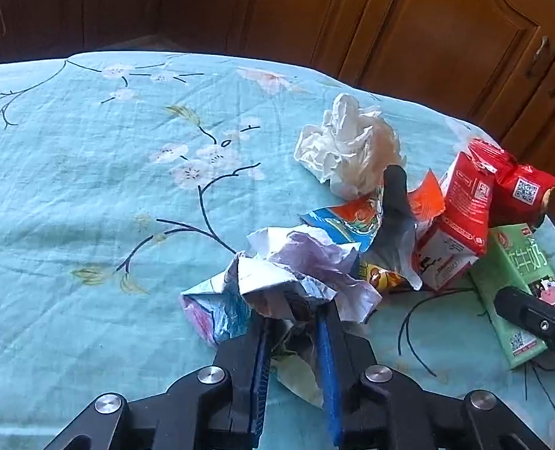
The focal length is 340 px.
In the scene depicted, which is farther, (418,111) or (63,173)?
(418,111)

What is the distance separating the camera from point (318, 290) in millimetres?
114

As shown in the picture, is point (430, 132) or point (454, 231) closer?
point (454, 231)

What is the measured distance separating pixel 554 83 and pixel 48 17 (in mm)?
1552

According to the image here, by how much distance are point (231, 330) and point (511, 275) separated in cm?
16.4

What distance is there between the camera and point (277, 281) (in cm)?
10.8

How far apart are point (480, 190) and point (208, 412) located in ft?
0.656

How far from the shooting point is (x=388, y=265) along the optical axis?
167 mm

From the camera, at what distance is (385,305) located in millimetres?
174

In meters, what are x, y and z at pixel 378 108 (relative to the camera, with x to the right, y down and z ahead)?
(0.098, -0.114, 0.313)

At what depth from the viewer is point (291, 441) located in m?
0.122

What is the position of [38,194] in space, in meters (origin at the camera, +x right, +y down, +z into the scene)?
(-0.142, -0.018, 0.166)

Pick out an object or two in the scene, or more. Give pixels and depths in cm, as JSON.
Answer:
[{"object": "crumpled wrapper", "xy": [288, 276], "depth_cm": 11.1}, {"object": "bench", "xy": [10, 204], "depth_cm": 15.7}]

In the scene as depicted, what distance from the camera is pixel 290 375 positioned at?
0.394ft

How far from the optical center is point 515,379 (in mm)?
156

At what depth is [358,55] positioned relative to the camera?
808mm

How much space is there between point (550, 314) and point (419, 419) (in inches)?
4.98

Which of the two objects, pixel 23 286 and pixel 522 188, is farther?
pixel 522 188
